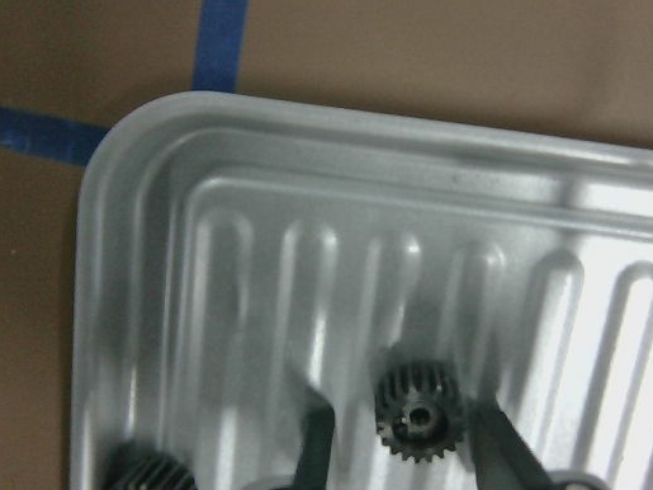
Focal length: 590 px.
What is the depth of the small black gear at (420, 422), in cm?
13.8
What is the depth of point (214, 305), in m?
0.145
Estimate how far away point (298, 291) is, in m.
0.144
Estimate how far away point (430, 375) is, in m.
0.145
